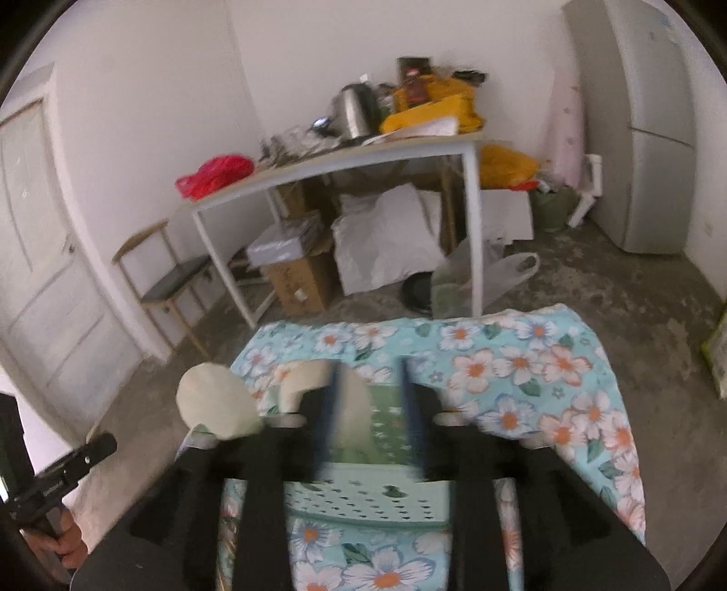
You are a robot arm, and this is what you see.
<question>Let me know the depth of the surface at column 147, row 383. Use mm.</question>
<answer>1174</answer>
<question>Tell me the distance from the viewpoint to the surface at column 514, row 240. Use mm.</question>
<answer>1370</answer>
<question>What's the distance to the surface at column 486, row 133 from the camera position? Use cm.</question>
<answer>151.3</answer>
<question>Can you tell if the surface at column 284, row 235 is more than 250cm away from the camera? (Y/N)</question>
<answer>N</answer>
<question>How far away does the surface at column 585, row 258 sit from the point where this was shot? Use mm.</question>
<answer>1191</answer>
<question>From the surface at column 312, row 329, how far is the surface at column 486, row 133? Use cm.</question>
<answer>178.3</answer>
